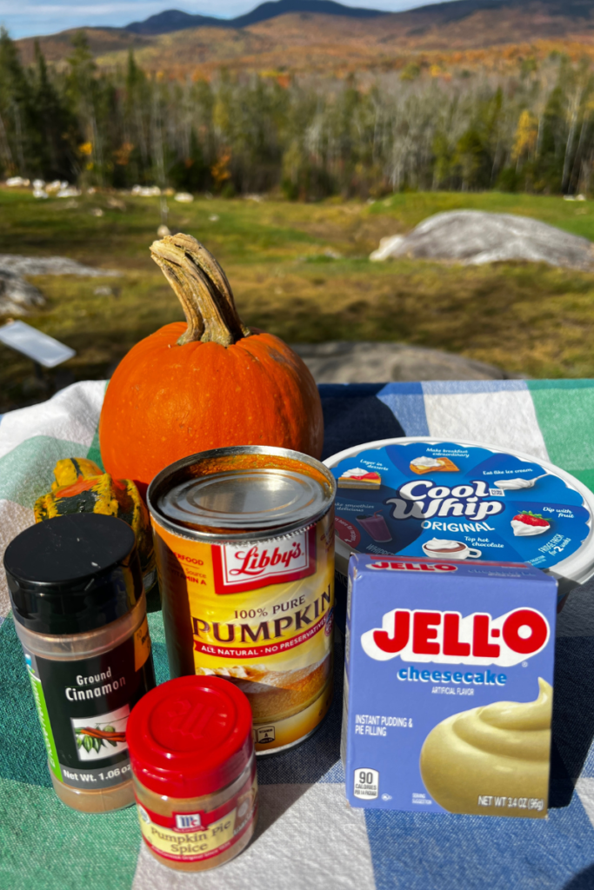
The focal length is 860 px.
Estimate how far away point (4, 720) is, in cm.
39.5
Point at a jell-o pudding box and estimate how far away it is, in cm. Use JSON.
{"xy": [448, 685], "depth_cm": 33.0}
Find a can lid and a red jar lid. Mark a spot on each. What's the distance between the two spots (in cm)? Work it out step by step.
Can lid: pixel (243, 492), depth ≈ 36.6 cm
Red jar lid: pixel (190, 736), depth ≈ 31.0 cm
Difference in the image plane ≈ 8.6 cm
Depth difference = 36.6 - 31.0 = 5.6 cm
Straight-line distance = √(difference in the image plane² + depth difference²) = √(8.6² + 5.6²) = 10.3 cm
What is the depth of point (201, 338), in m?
0.543
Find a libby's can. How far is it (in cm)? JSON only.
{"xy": [251, 581], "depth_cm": 32.2}
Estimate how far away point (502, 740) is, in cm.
32.8
